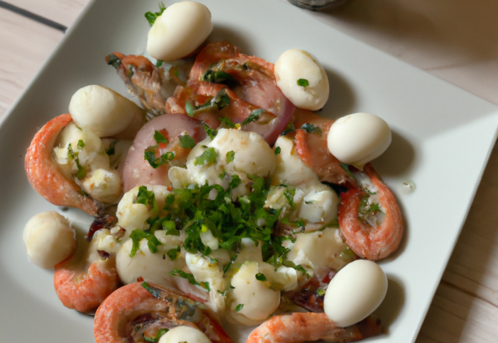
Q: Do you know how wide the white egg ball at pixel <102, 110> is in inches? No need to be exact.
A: It's about 1 inch across.
